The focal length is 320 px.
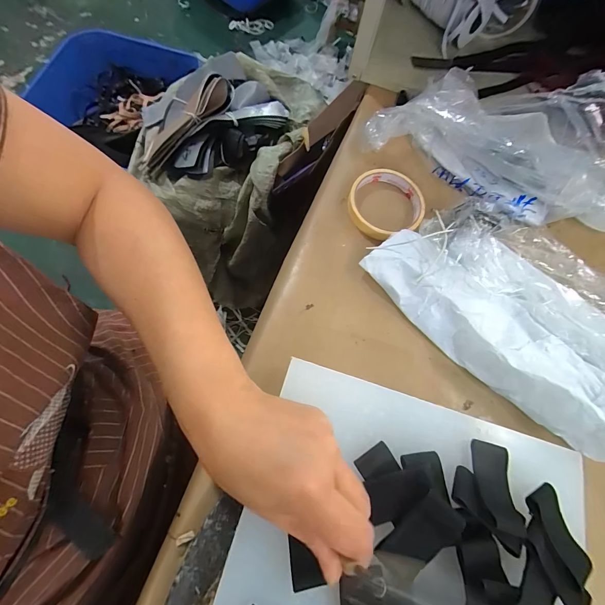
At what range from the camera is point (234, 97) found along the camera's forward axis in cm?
73.1

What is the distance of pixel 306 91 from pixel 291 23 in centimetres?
106.0

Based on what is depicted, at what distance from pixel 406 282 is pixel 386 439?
0.15 meters

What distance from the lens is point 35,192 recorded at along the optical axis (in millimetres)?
212

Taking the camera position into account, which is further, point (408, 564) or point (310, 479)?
point (408, 564)

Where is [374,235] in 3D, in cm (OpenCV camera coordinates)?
(7.9, -7.4, 35.7)

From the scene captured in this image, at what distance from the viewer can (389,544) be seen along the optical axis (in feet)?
0.73

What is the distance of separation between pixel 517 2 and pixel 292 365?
59.2 cm

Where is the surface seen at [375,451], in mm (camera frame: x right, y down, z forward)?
(56, 114, 247)

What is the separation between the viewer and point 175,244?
0.815 feet

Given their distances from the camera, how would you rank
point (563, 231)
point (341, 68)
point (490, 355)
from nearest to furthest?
point (490, 355)
point (563, 231)
point (341, 68)

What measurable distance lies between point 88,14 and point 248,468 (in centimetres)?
197.6

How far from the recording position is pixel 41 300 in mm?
216

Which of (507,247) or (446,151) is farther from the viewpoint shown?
(446,151)

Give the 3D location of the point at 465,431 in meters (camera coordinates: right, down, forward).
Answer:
(0.131, 0.104, 0.260)

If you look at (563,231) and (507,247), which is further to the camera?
(563,231)

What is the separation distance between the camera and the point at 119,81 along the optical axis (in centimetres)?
120.5

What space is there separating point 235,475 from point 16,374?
0.480 feet

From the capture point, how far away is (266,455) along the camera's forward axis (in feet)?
0.59

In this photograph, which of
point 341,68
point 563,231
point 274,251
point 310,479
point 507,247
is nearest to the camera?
point 310,479

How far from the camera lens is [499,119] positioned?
35.8 cm

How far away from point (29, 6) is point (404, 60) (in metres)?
1.72

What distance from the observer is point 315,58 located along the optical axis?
1.48 m
